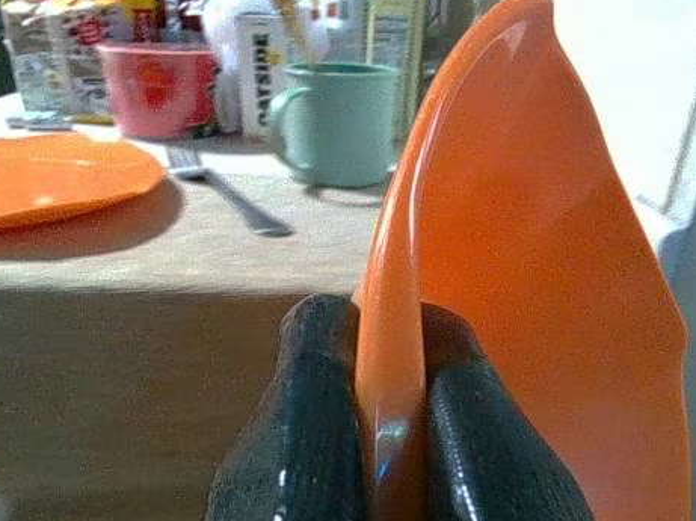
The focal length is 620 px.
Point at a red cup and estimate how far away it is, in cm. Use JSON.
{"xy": [159, 83], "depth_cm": 55.4}
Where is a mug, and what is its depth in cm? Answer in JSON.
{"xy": [329, 123], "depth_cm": 42.0}
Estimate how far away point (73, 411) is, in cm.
30.8
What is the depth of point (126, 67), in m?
0.552
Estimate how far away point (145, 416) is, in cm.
31.1
